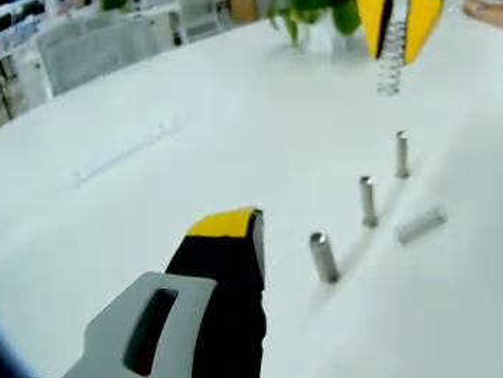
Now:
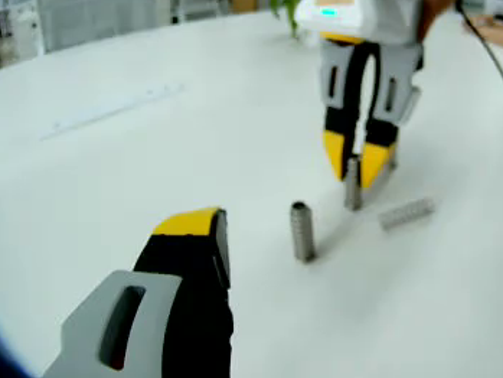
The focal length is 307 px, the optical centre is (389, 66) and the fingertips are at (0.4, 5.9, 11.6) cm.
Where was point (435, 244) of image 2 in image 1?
[448, 255]
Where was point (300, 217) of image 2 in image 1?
[319, 246]
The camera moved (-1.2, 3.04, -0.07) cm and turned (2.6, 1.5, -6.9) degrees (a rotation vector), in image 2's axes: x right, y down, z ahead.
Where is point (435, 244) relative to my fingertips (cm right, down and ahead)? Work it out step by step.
Same point in image 1: (448, 255)
Lens distortion: too large to triangulate
Depth by eye ≈ 22.6 cm
Right of the camera ≈ 3.9 cm
Down from the camera ≈ 15.0 cm
Offset = (right, down, depth) - fingertips = (3.9, 15.0, 22.6) - (0.4, 5.9, 11.6) = (3.5, 9.1, 11.0) cm
If I closed now, would that point be between the fingertips? no
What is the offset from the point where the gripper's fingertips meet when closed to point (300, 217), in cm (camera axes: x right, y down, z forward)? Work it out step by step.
Same point in image 1: (319, 246)
Lens distortion: too large to triangulate
Depth by eye ≈ 18.1 cm
Right of the camera ≈ -5.9 cm
Down from the camera ≈ 10.0 cm
Offset = (right, down, depth) - fingertips = (-5.9, 10.0, 18.1) - (0.4, 5.9, 11.6) = (-6.3, 4.1, 6.5) cm
If I closed now, would that point be between the fingertips? no
